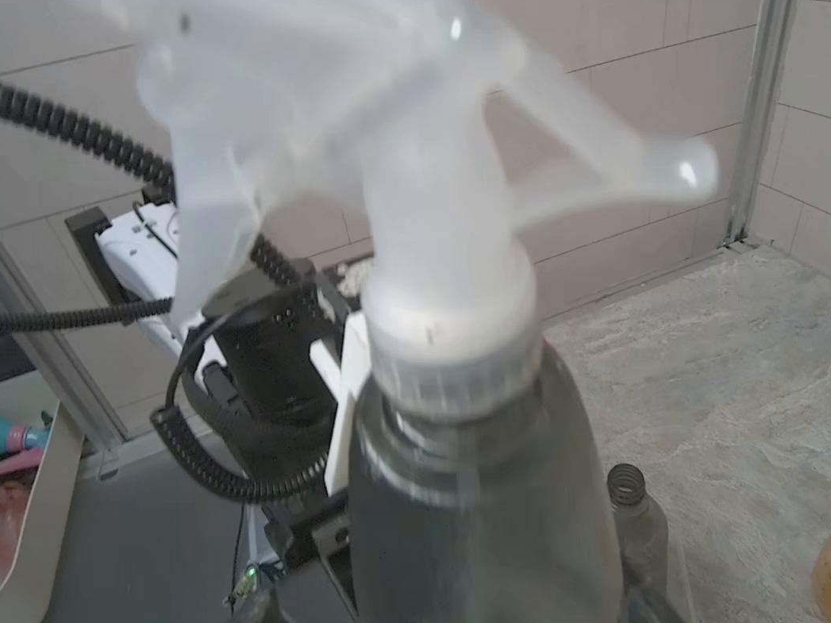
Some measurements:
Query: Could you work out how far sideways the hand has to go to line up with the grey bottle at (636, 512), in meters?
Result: I'd say 0.138m right.
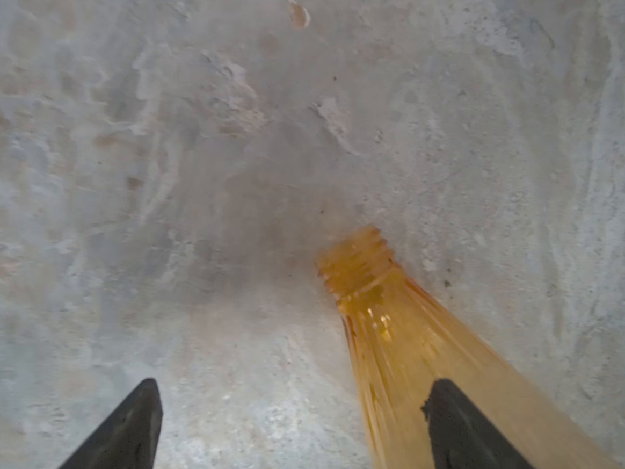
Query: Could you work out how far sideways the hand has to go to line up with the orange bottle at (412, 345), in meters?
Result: I'd say 0.047m right.
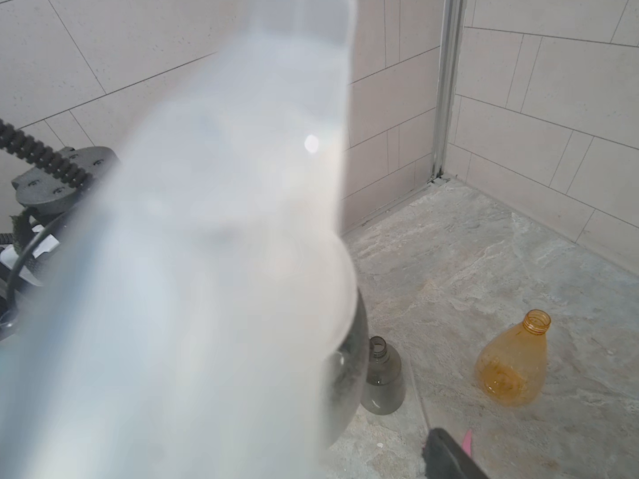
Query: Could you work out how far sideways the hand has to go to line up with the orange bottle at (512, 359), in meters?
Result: I'd say 0.279m right.
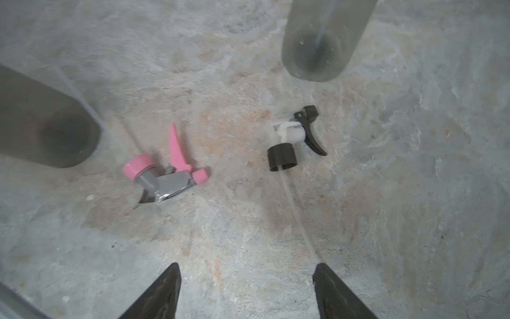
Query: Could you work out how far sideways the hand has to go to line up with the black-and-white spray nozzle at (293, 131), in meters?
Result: I'd say 0.051m right.
